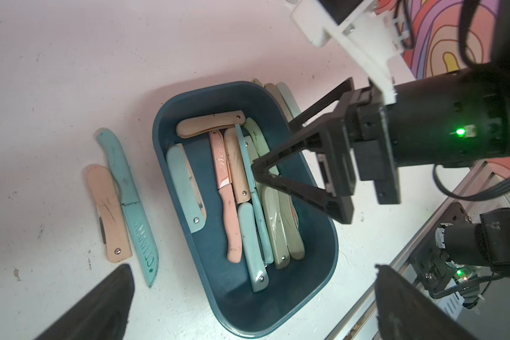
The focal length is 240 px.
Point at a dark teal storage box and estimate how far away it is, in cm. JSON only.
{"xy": [251, 313], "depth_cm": 24.4}
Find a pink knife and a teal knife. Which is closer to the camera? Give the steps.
Pink knife: pixel (231, 224), depth: about 29.4 cm
Teal knife: pixel (135, 215), depth: about 26.0 cm
Comparison: 26.0 < 29.4
Closer: teal knife
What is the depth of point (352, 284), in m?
0.343
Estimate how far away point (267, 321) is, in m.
0.227
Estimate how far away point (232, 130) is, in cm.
33.6
